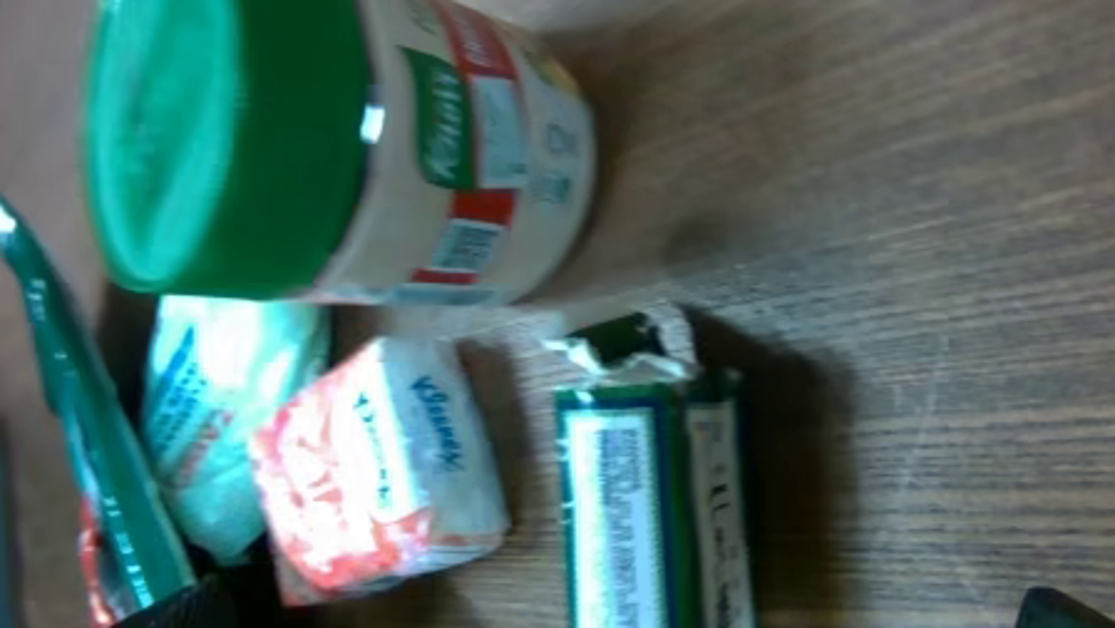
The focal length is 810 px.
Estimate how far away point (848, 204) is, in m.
0.147
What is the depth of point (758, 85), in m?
0.159
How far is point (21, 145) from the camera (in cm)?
49.1
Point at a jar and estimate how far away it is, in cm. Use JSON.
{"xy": [341, 147], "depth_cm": 13.1}
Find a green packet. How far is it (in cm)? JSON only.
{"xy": [649, 428], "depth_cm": 13.3}
